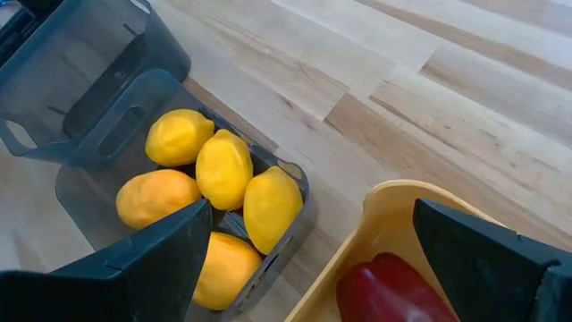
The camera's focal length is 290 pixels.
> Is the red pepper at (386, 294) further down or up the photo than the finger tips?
down
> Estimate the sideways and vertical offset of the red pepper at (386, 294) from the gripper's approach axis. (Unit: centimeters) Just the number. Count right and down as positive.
4.9, 8.7
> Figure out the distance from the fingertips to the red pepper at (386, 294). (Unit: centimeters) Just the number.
11.0
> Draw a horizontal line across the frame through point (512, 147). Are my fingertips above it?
no
